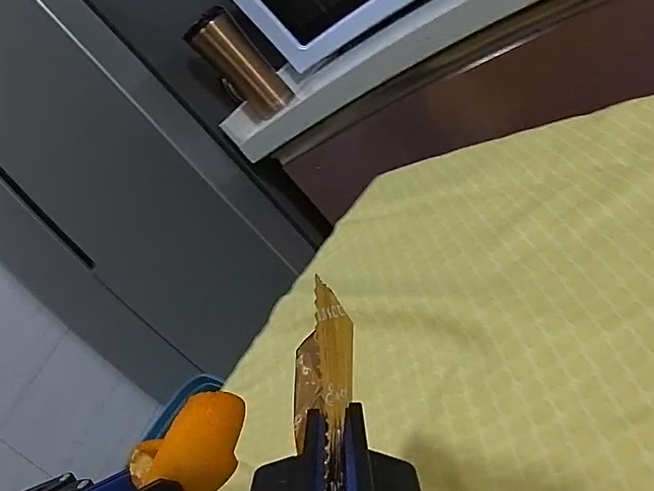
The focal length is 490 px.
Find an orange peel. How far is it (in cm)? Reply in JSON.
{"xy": [204, 443], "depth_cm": 17.5}
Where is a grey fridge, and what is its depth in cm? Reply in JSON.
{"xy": [25, 97], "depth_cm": 69.7}
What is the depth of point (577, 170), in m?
0.267
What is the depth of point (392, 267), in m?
0.342
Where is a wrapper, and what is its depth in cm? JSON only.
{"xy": [327, 358], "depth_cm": 11.9}
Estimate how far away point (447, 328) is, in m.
0.255
